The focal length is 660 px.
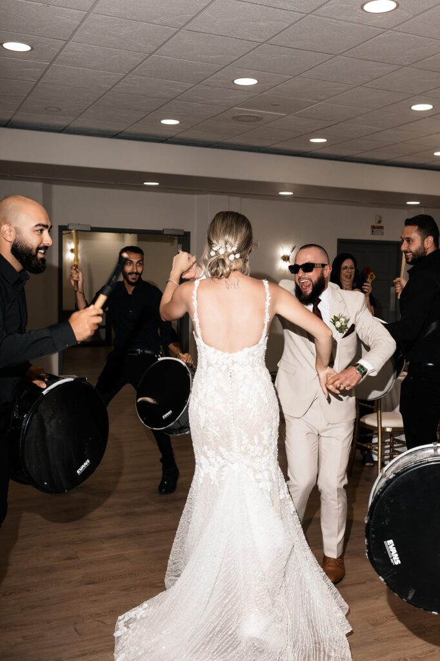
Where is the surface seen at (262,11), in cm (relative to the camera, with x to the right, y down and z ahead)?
(27, -203, 417)

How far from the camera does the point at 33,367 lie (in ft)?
10.4

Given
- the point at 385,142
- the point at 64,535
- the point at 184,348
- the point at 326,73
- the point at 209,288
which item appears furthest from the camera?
the point at 184,348

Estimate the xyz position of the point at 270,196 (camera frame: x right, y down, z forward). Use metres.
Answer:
(0.87, -2.30, 11.27)

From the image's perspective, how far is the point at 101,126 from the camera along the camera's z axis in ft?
24.1

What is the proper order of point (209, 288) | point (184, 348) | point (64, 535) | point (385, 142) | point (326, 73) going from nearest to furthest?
point (209, 288), point (64, 535), point (326, 73), point (385, 142), point (184, 348)

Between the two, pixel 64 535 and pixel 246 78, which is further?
pixel 246 78

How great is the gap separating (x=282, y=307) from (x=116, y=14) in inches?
99.8

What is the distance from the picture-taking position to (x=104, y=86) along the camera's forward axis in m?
5.81

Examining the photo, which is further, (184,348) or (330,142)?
(184,348)

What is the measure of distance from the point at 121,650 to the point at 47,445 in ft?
3.05

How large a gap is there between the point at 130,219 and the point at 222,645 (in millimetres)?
8420

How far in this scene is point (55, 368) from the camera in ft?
32.5

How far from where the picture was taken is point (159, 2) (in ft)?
13.2

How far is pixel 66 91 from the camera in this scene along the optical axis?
5.99 m

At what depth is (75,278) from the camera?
3439mm

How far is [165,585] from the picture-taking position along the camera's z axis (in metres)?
3.30

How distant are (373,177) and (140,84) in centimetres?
465

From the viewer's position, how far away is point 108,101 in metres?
6.30

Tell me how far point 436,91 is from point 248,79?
1.74m

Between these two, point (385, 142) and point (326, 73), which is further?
point (385, 142)

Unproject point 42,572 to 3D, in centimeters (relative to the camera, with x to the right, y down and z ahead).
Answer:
(-101, 137, 373)

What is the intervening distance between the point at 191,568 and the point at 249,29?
348cm
